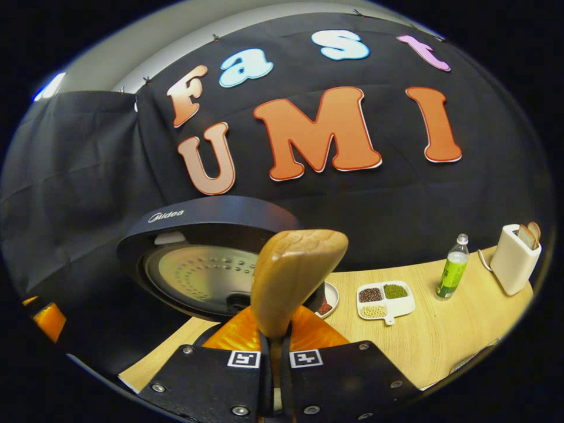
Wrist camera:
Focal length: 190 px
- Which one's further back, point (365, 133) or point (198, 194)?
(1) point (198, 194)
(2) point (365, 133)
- (1) point (198, 194)
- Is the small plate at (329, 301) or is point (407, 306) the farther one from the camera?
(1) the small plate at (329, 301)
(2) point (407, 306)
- (1) the small plate at (329, 301)
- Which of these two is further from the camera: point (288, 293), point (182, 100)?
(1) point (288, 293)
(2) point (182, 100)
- (2) point (182, 100)
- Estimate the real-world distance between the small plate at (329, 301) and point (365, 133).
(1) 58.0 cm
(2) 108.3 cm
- (1) 58.0 cm
